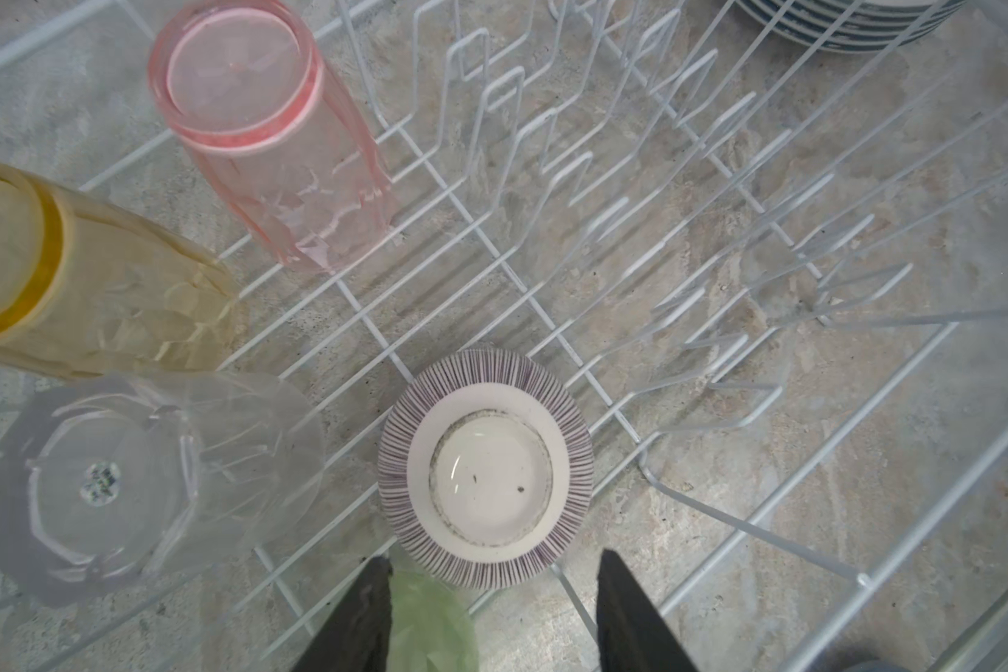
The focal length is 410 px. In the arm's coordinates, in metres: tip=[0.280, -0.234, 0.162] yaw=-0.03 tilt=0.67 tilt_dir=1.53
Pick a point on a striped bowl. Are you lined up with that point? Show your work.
Striped bowl: at (486, 469)
Where the gripper would land, going straight down: (479, 522)
Offset right in the picture: about 0.002 m
Offset up in the picture: about 0.018 m
Picture right, in the arm's axes = (cos(yaw), sin(yaw)) = (cos(-0.03), sin(-0.03)) = (1.000, -0.030)
Picture up, in the arm's axes = (-sin(yaw), cos(yaw)) = (0.030, 1.000)
Move = offset right * picture right + offset up * picture up = 0.002 * (1.000, -0.030) + 0.018 * (0.030, 1.000) = (0.003, 0.018) m
Goal = tip + move = (0.280, -0.234) + (0.003, 0.018) = (0.283, -0.216) m
Length of the move = sqrt(0.003^2 + 0.018^2) = 0.018 m
Lined up (within 0.02 m)? 0.018 < 0.02, so yes
